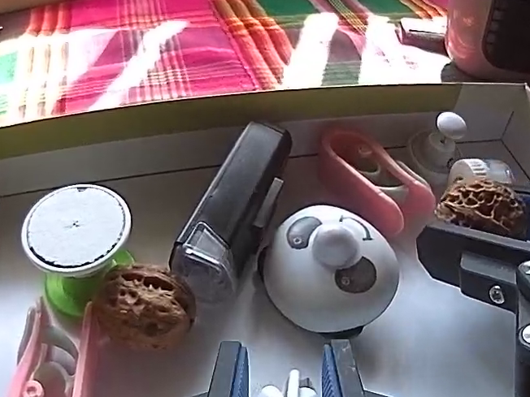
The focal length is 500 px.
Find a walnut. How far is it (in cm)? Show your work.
Position in the image: (145, 308)
Opposite edges: (138, 347), (150, 265)
Size in the image = sqrt((150 - 138)^2 + (347 - 265)^2) = 83 px
Actual size ≈ 2.3 cm
Distance = focal length * actual size / size in the image = 500 * 2.3 / 83 = 13.9 cm
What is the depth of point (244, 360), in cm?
11.1
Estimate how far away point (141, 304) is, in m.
0.132
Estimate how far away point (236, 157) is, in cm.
16.6
